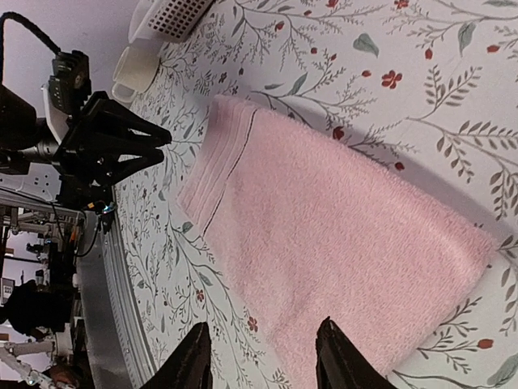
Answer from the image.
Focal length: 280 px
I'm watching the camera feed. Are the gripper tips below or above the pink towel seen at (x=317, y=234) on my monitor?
below
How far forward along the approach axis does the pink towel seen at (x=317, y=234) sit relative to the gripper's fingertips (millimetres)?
95mm
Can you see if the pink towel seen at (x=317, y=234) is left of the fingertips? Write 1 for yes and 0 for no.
0
